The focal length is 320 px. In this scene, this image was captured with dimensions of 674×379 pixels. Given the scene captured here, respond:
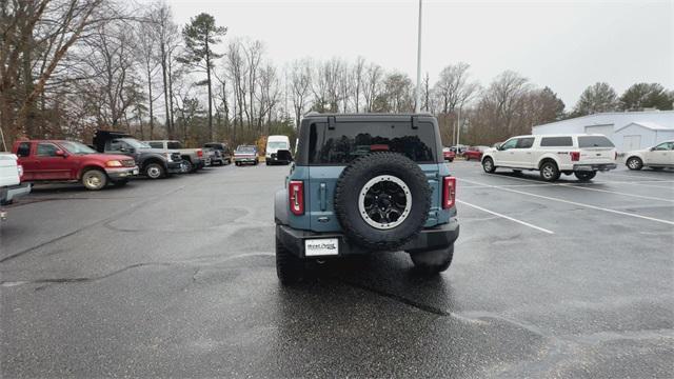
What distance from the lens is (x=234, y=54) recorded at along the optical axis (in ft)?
155

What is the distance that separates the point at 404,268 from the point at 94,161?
38.9 feet

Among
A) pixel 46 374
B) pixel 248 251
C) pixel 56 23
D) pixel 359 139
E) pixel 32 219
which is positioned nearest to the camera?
pixel 46 374

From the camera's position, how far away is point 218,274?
13.0 feet

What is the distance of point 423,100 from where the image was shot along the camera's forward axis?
2472 inches

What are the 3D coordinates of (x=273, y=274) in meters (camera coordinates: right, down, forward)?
(-0.79, 1.05, 3.94)

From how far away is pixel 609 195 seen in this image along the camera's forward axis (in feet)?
32.3

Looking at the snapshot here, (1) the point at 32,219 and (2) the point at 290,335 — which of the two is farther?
(1) the point at 32,219

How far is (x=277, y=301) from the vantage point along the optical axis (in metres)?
3.24

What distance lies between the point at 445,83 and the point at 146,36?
175 ft

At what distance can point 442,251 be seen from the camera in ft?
12.3

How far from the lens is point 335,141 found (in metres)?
3.27

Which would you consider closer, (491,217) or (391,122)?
(391,122)

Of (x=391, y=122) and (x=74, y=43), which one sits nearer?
(x=391, y=122)

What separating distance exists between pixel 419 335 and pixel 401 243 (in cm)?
79

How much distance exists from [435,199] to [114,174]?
12024mm

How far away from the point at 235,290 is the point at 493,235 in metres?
4.51

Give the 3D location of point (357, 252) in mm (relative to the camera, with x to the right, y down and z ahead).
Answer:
(202, 615, 3107)

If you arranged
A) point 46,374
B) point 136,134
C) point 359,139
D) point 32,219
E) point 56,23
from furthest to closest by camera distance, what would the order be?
1. point 136,134
2. point 56,23
3. point 32,219
4. point 359,139
5. point 46,374

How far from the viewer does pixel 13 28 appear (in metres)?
13.1

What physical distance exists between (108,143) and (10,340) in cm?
1440

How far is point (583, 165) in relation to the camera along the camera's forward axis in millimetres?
12109

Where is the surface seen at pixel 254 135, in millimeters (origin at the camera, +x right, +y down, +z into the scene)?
(-12601, -8267, 48250)
